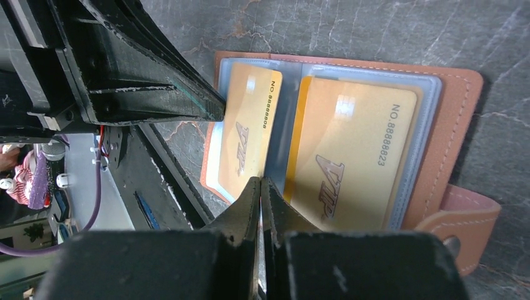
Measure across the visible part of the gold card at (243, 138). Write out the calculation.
Real span: about 8.2 cm
Opposite edges: (232, 196), (258, 67)
Span in pixels = sqrt((258 - 232)^2 + (196 - 67)^2) = 132 px
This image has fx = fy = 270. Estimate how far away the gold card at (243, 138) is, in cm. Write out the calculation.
Depth = focal length * real span / span in pixels = 270 * 8.2 / 132 = 16.8 cm
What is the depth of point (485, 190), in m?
0.09
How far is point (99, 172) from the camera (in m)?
0.45
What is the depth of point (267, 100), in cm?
14.7
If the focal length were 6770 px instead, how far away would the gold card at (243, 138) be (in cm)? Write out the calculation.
Depth = focal length * real span / span in pixels = 6770 * 8.2 / 132 = 420.6 cm
